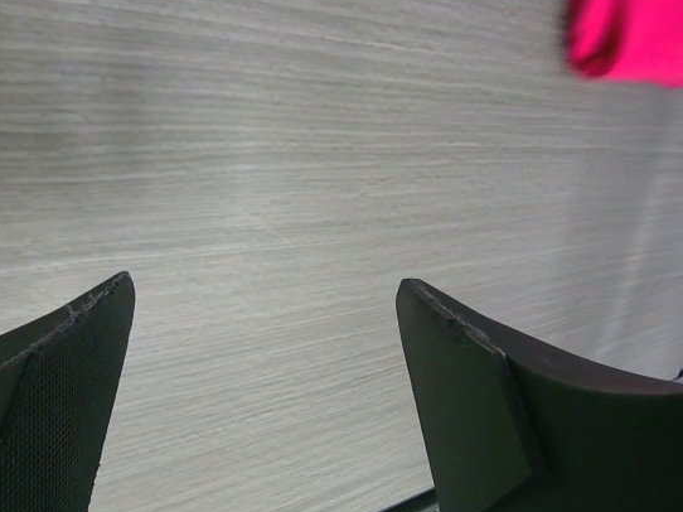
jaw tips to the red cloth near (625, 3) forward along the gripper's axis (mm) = 238
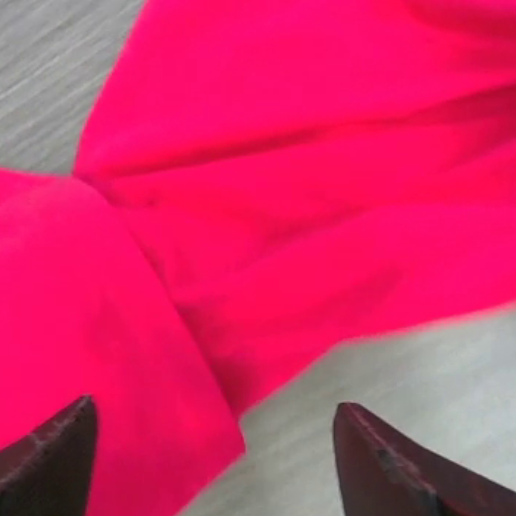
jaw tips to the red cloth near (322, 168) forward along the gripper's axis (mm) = 117
